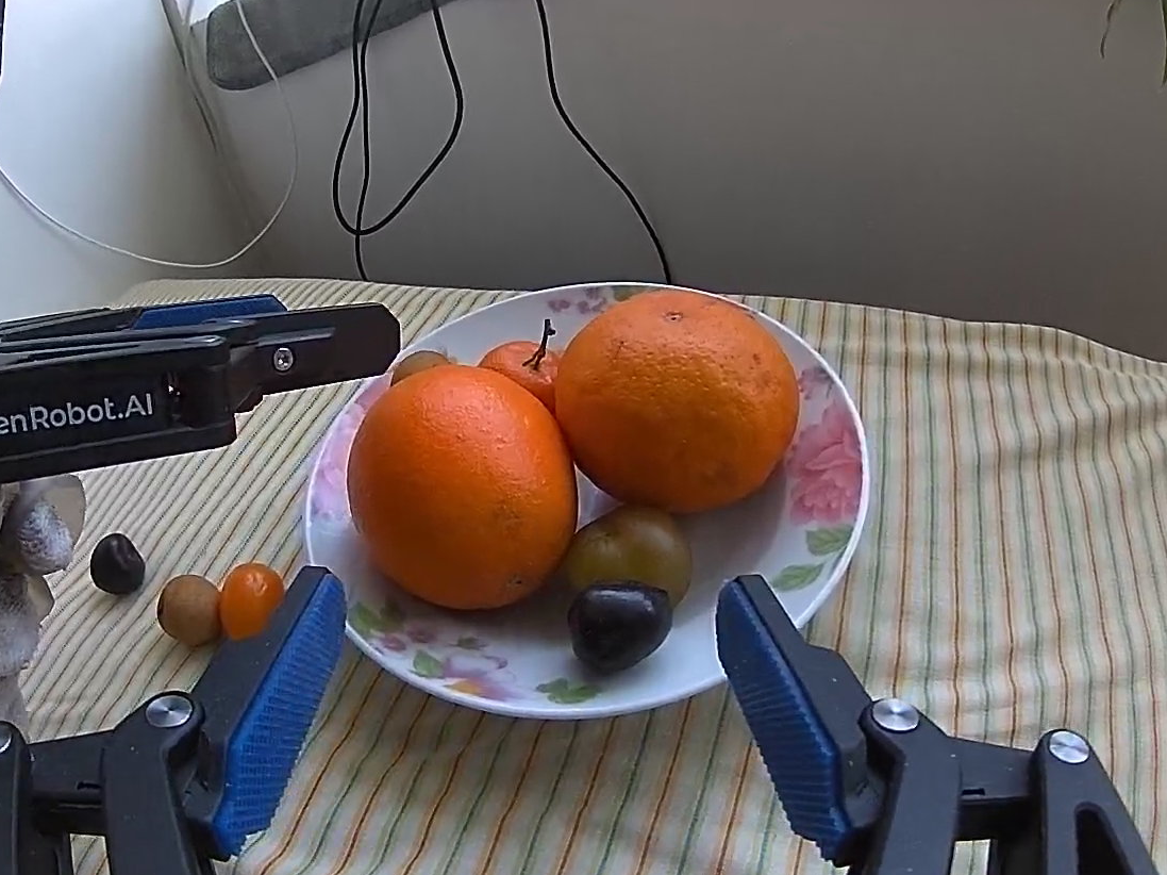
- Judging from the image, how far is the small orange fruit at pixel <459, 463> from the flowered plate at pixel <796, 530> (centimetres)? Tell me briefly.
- About 9.6 cm.
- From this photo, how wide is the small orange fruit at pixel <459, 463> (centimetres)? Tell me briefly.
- About 6.3 cm across.
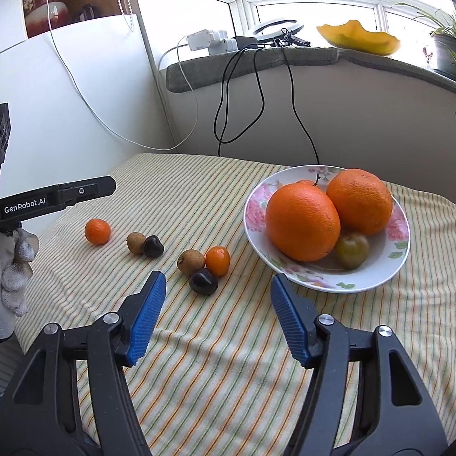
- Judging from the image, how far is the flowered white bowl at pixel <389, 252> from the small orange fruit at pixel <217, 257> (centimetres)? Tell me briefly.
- About 16.6 cm.
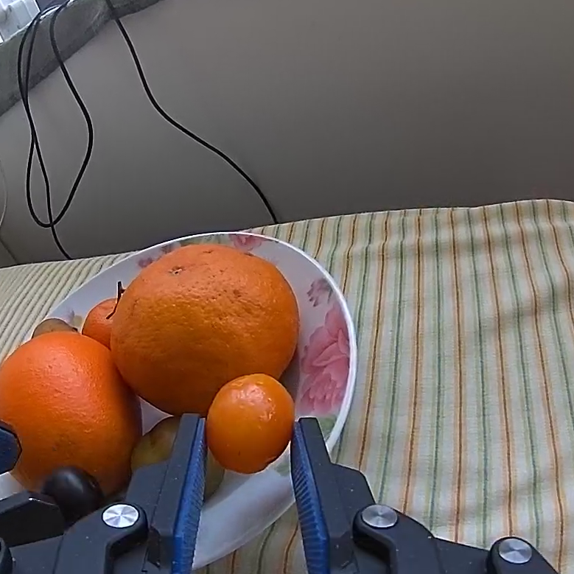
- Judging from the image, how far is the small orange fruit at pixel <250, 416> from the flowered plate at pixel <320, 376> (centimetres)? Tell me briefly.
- About 5.6 cm.
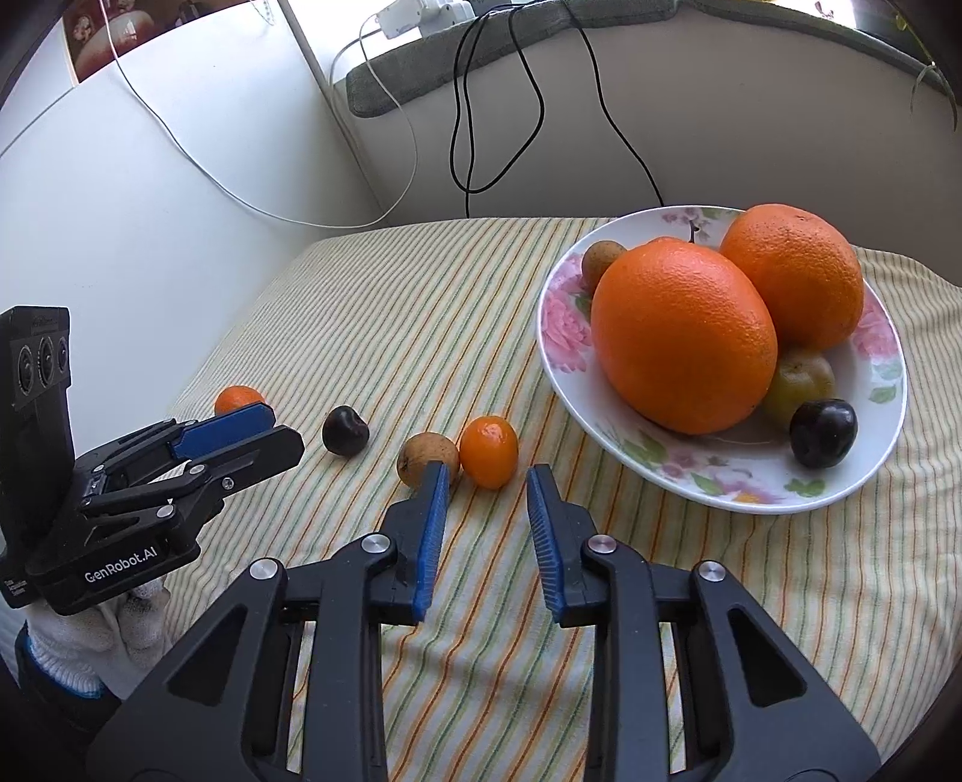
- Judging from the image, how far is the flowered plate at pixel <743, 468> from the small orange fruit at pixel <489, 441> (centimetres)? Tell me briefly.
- About 9.4 cm.
